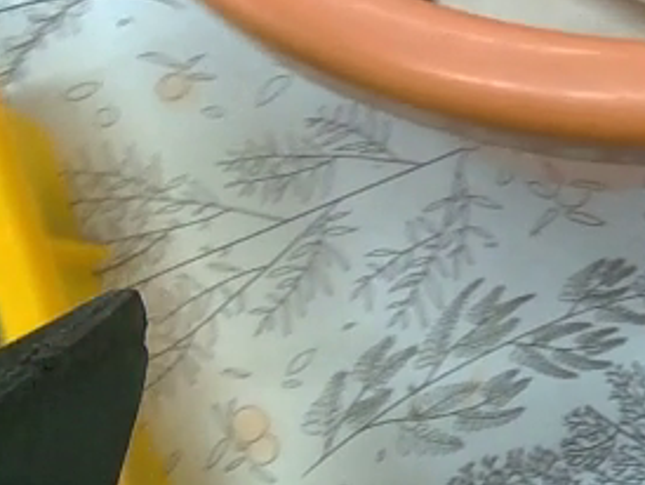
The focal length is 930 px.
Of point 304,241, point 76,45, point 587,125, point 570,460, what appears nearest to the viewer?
point 587,125

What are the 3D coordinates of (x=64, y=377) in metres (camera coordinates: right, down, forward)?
(-0.031, 0.017, 0.118)

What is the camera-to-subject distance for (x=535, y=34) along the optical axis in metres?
0.079

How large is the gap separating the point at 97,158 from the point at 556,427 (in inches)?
5.81

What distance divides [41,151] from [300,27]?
7.70 inches

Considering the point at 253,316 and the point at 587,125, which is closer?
the point at 587,125

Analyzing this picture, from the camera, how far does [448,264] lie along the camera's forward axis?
0.246m

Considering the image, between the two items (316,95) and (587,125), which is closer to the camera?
(587,125)

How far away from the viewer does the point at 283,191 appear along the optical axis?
25.8 centimetres

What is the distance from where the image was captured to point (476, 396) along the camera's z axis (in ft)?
0.790

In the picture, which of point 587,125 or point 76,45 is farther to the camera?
point 76,45

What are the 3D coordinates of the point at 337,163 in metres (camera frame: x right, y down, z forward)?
(0.005, -0.022, 0.255)

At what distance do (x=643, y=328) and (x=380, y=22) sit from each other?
0.576ft

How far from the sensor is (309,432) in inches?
9.84

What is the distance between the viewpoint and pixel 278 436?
0.252m

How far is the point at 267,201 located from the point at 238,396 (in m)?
0.053

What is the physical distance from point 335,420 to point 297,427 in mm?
10

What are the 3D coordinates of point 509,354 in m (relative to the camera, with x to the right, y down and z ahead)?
(0.049, 0.029, 0.240)

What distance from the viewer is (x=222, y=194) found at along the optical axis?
26.2 centimetres

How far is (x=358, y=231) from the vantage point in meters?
0.252

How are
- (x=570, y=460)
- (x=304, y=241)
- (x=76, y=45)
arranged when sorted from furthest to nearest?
(x=76, y=45) > (x=304, y=241) > (x=570, y=460)

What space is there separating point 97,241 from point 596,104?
0.211m

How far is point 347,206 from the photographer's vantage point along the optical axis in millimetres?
253
